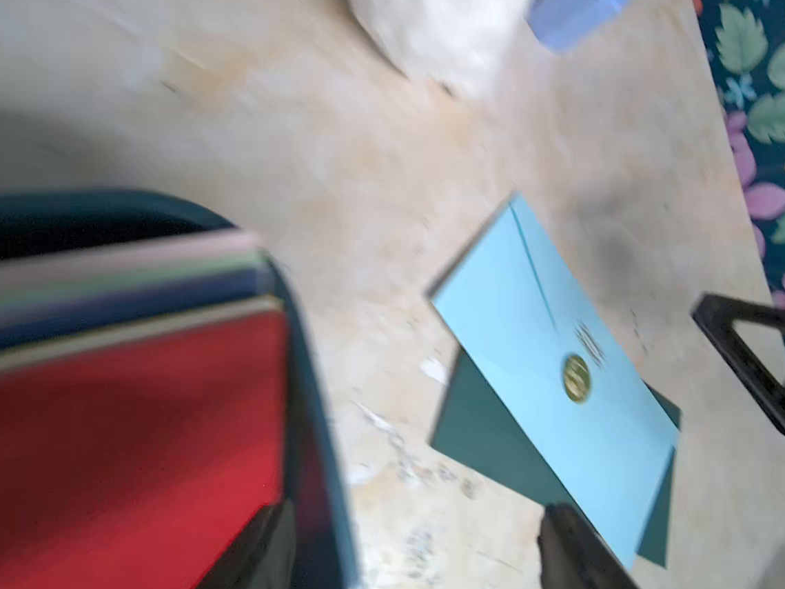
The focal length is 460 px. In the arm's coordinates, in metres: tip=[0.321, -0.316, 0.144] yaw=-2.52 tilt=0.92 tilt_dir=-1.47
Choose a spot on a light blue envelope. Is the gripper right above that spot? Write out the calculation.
Light blue envelope: at (511, 303)
Going straight down, the gripper lands at: (330, 492)
Gap right in the image ~ 0.147 m
Gap up in the image ~ 0.083 m
Image right, in the arm's axes = (cos(yaw), sin(yaw)) = (cos(-2.52), sin(-2.52)) = (-0.813, -0.582)
Image up, in the arm's axes = (-sin(yaw), cos(yaw)) = (0.582, -0.813)
Move = gap right * image right + gap up * image up = 0.147 * (-0.813, -0.582) + 0.083 * (0.582, -0.813) = (-0.071, -0.153) m
Goal = tip + move = (0.321, -0.316) + (-0.071, -0.153) = (0.250, -0.469) m
Length of the move = sqrt((-0.071)**2 + (-0.153)**2) = 0.169 m
Lined up (within 0.02 m)? 0.169 >= 0.02, so no
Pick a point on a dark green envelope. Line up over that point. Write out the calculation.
Dark green envelope: at (479, 436)
Going straight down, the gripper lands at: (330, 492)
Gap right in the image ~ 0.119 m
Gap up in the image ~ 0.008 m
Image right, in the arm's axes = (cos(yaw), sin(yaw)) = (cos(-2.52), sin(-2.52)) = (-0.813, -0.582)
Image up, in the arm's axes = (-sin(yaw), cos(yaw)) = (0.582, -0.813)
Move = gap right * image right + gap up * image up = 0.119 * (-0.813, -0.582) + 0.008 * (0.582, -0.813) = (-0.092, -0.076) m
Goal = tip + move = (0.321, -0.316) + (-0.092, -0.076) = (0.229, -0.392) m
Length of the move = sqrt((-0.092)**2 + (-0.076)**2) = 0.119 m
Lined up already (within 0.02 m)? 0.119 >= 0.02, so no
